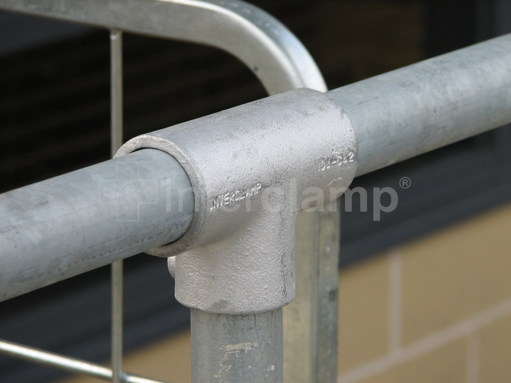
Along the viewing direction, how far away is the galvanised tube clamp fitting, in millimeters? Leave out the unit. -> 499
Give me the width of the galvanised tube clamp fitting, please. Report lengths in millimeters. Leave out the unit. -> 108
